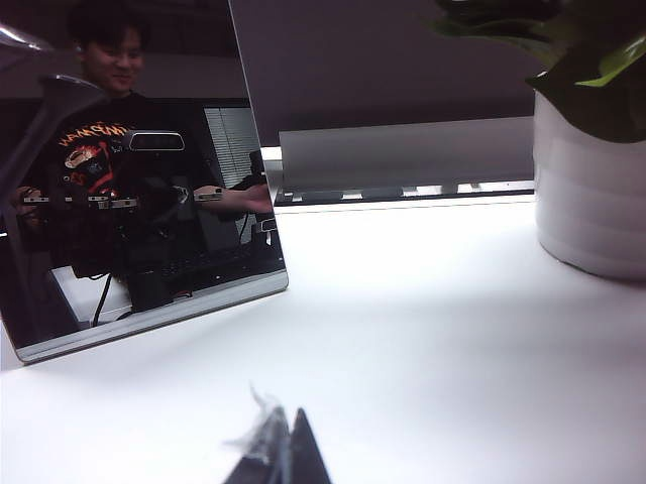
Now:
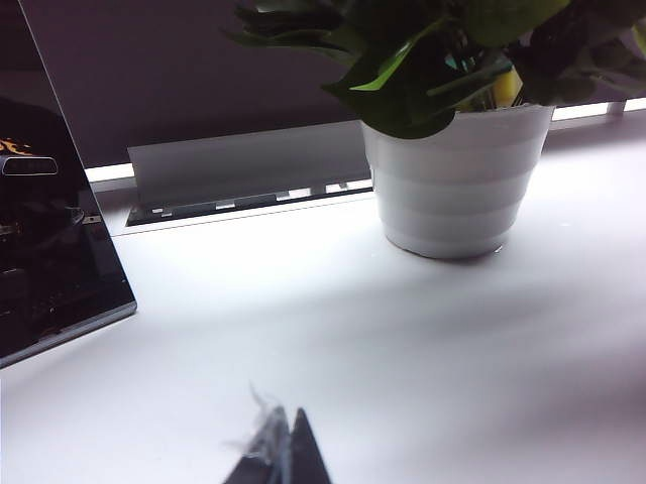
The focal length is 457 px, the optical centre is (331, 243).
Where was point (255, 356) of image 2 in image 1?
[405, 351]
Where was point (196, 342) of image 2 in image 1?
[344, 327]
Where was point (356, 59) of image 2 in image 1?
[564, 52]
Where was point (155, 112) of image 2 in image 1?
[308, 99]
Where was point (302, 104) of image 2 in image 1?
[452, 98]
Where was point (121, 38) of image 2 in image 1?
[287, 26]
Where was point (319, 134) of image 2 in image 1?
[466, 130]
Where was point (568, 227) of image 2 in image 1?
out of view
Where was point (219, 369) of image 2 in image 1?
[369, 358]
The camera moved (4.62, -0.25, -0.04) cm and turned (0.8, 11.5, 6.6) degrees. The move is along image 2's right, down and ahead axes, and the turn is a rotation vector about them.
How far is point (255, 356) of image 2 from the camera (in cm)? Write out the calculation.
Match in image 1: (405, 351)
Lens distortion: small
With the camera's turn undone = (405, 351) rotated by (-0.8, -11.5, -6.6) degrees = (325, 352)
Parallax in x = 325 − 255 = 70 px
Pixels from centre = 325 − 331 = -6 px
Depth = (focal length × move right − pixels from centre × move ahead) / parallax = (457 × 4.62 − (-6) × (-0.04)) / 70 = (2111.34 − 0.24) / 70 = 2111.1 / 70 = 30.2 cm
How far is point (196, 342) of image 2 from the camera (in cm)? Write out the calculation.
Match in image 1: (344, 327)
Lens distortion: small
With the camera's turn undone = (344, 327) rotated by (-0.8, -11.5, -6.6) degrees = (262, 338)
Parallax in x = 262 − 196 = 66 px
Pixels from centre = 262 − 331 = -69 px
Depth = (focal length × move right − pixels from centre × move ahead) / parallax = (457 × 4.62 − (-69) × (-0.04)) / 66 = (2111.34 − 2.76) / 66 = 2108.58 / 66 = 31.9 cm
